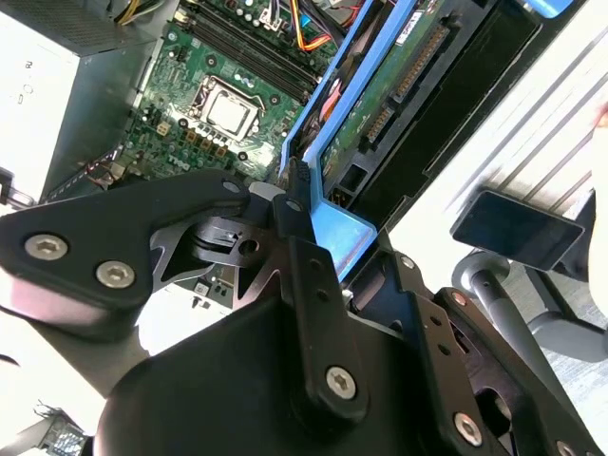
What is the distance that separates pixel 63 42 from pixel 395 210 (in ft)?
0.856

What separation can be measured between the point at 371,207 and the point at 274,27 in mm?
280

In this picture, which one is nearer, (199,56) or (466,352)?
(466,352)

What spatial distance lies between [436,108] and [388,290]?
0.201ft

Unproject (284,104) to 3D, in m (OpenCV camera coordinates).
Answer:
(-0.020, -0.132, 0.406)

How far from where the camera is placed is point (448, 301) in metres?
0.114

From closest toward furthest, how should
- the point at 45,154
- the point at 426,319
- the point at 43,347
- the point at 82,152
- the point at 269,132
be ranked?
the point at 43,347
the point at 426,319
the point at 45,154
the point at 82,152
the point at 269,132

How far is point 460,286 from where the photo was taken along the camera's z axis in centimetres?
54.0

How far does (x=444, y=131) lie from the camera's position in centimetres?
12.5

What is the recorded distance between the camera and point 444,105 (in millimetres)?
122

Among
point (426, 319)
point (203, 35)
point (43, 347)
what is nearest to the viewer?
point (43, 347)

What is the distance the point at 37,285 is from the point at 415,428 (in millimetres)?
71

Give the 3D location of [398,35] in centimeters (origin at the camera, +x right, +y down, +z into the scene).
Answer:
(3.4, -6.8, 13.4)

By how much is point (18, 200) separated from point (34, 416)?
216.6 cm

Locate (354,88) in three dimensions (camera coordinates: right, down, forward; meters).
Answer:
(0.021, -0.054, 0.149)

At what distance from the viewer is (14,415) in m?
1.868

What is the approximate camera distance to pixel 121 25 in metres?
0.361

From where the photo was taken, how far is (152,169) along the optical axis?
447 mm

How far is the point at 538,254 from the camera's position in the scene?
505 millimetres

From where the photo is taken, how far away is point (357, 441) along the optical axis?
0.063 m

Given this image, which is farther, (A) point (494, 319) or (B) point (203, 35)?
(A) point (494, 319)

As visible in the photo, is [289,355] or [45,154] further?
[45,154]

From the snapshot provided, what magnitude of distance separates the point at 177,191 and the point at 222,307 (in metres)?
0.267
